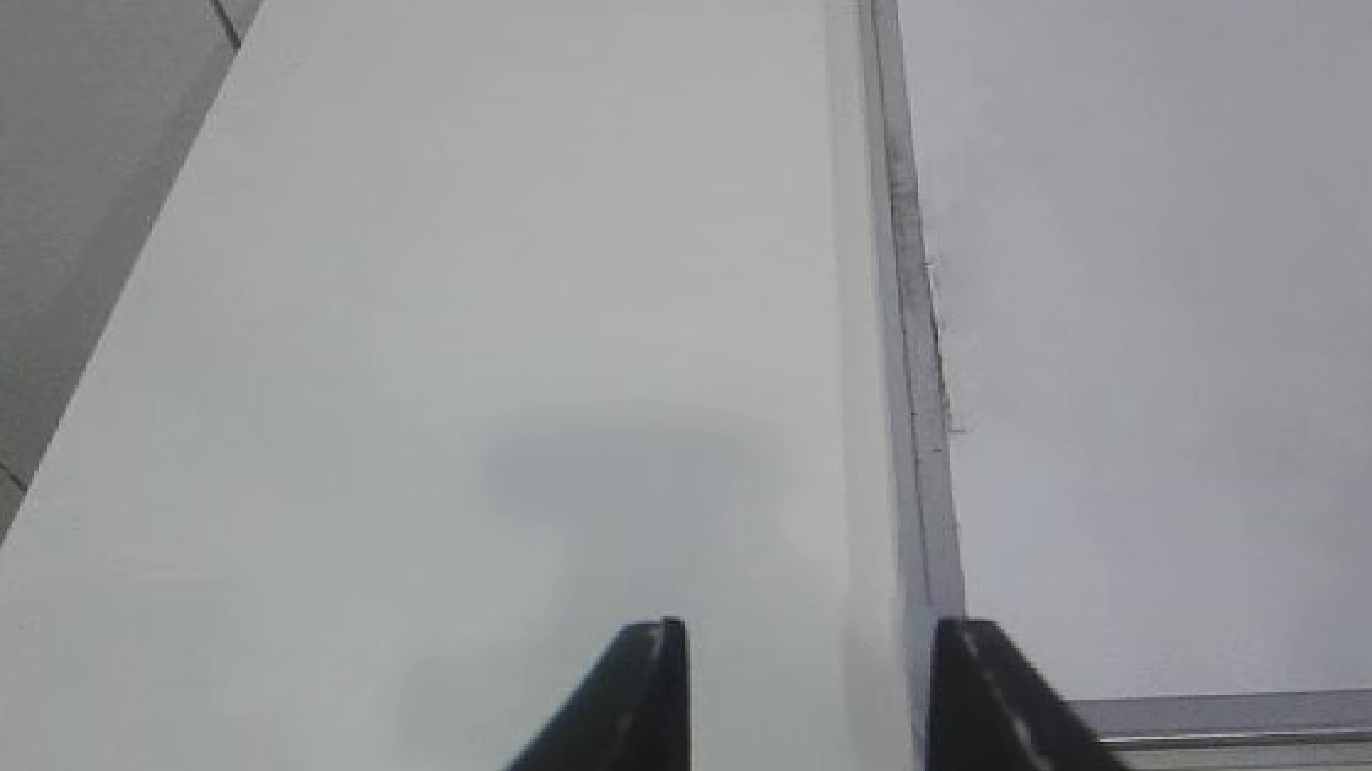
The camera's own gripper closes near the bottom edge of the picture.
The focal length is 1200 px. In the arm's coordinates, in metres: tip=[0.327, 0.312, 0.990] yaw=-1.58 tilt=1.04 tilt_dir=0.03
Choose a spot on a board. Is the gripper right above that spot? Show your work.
Board: pixel (1228, 384)
Where the gripper would land: below the picture
Gap right in the picture ~ 0.131 m
Gap up in the picture ~ 0.209 m
Picture right, in the arm's axes = (cos(yaw), sin(yaw)) = (cos(-1.58), sin(-1.58)) = (-0.009, -1.000)
Picture up, in the arm's axes = (-sin(yaw), cos(yaw)) = (1.000, -0.009)
Move = gap right * picture right + gap up * picture up = 0.131 * (-0.009, -1.000) + 0.209 * (1.000, -0.009) = (0.208, -0.133) m
New position = tip + move = (0.327, 0.312) + (0.208, -0.133) = (0.535, 0.179) m
Length of the move = sqrt(0.208**2 + (-0.133)**2) = 0.247 m
Lined up (within 0.02 m)? 0.247 >= 0.02, so no
